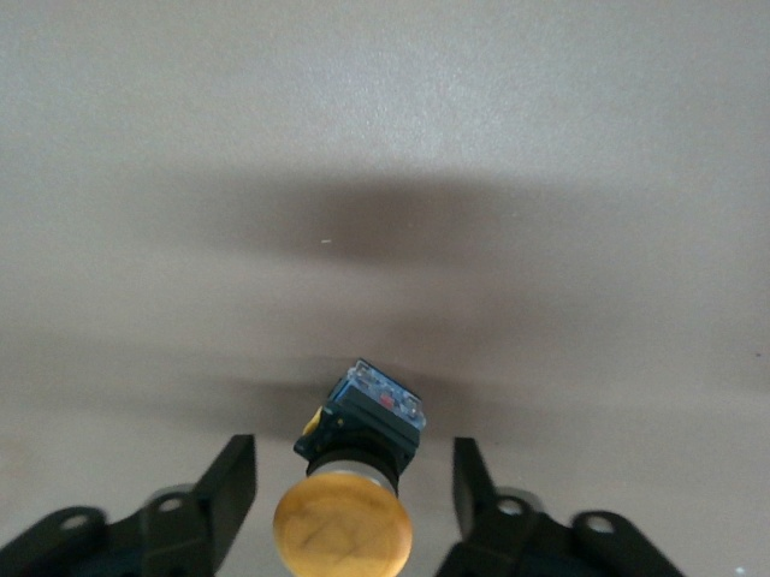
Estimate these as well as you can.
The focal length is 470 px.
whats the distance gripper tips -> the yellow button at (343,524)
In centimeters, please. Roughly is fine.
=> about 4 centimeters
